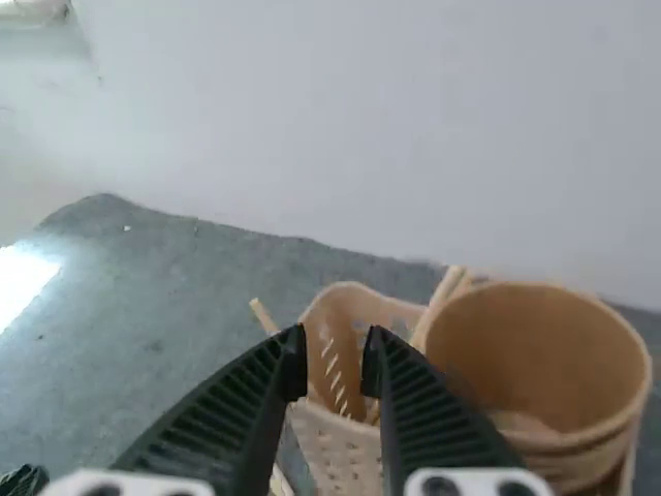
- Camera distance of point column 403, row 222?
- 486 mm
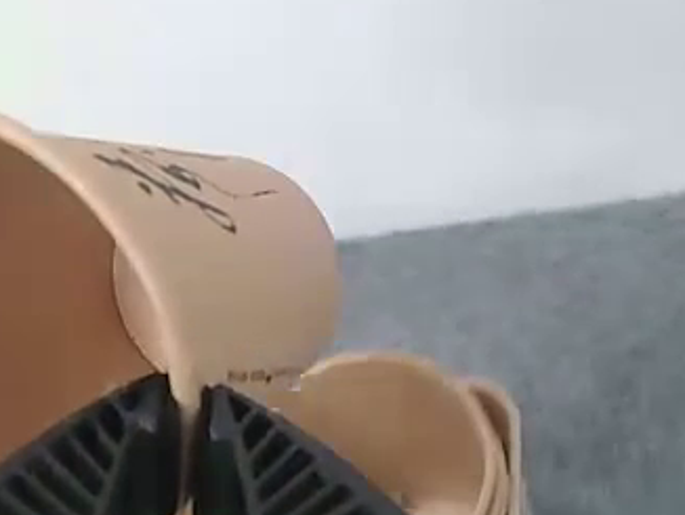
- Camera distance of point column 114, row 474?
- 107 mm
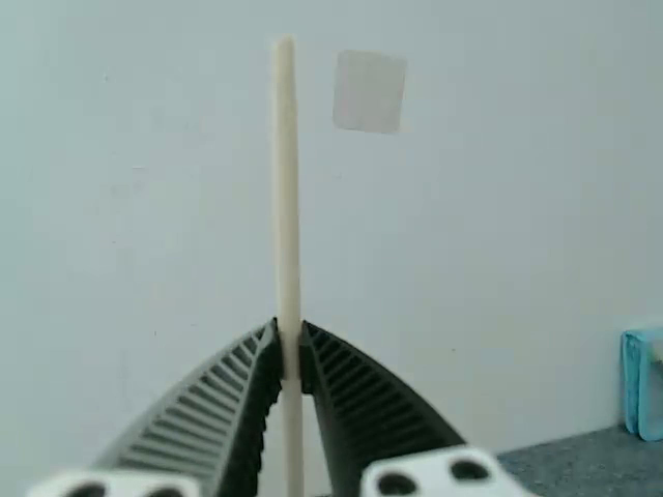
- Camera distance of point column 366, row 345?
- 430 mm
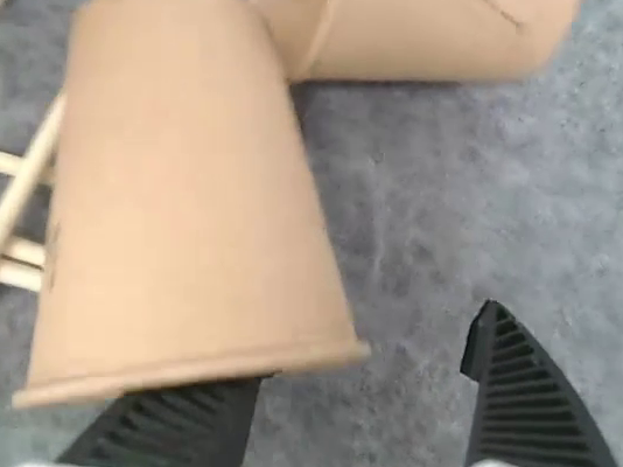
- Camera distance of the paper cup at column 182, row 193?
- 100 mm
